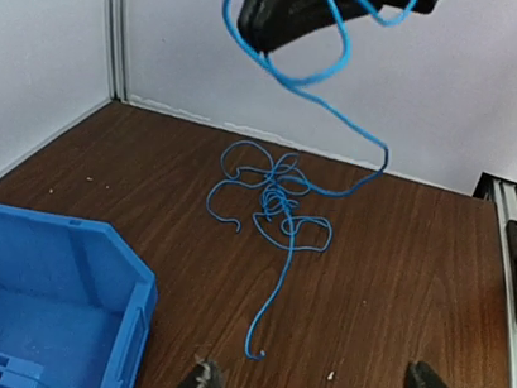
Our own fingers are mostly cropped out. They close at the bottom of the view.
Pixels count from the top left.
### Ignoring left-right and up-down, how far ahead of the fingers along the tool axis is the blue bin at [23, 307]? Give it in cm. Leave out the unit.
19.3

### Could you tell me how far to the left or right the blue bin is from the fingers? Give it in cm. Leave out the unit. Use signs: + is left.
+29.4

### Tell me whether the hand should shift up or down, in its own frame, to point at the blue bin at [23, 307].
down

